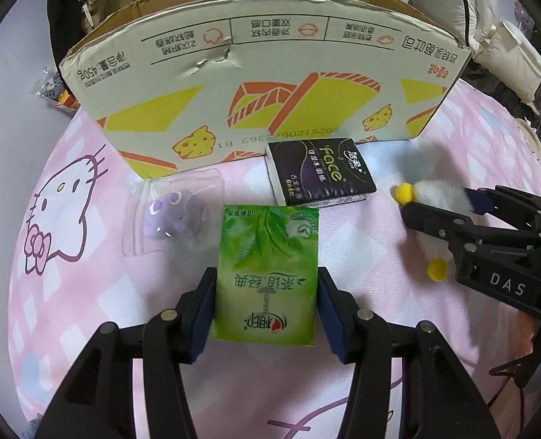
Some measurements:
**Question:** Estimate how far from the lens pixel 281,249 is.
**Answer:** That's 10.6 cm.

**Question:** Distance from camera: which is greater, pixel 238,157 or the cardboard box at 263,90?
**Answer:** The farther one is pixel 238,157.

**Question:** What distance separates pixel 245,65 from the camera?
**Answer:** I'd say 8.1 cm.

**Question:** What distance separates the green tissue pack at 268,272 from the camera?
**Answer:** I'd estimate 10.3 cm.

**Question:** From this vantage point, how far off is pixel 192,271?
**Answer:** It's roughly 12.5 cm from the lens.

**Question:** What's the range from the camera to pixel 410,134?
**Answer:** Maybe 15.6 cm.

**Question:** Which is more close to camera, pixel 374,120 or pixel 227,215?
**Answer:** That's pixel 227,215.

